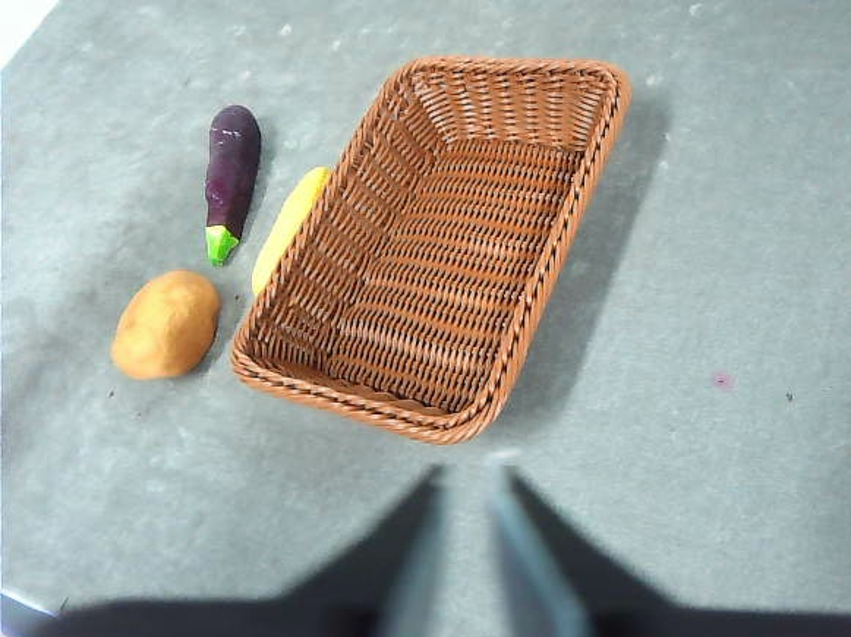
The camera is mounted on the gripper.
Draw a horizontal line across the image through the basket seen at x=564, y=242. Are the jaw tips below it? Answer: Yes.
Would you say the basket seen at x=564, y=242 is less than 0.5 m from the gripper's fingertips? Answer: Yes.
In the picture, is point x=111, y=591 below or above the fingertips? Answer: Below.
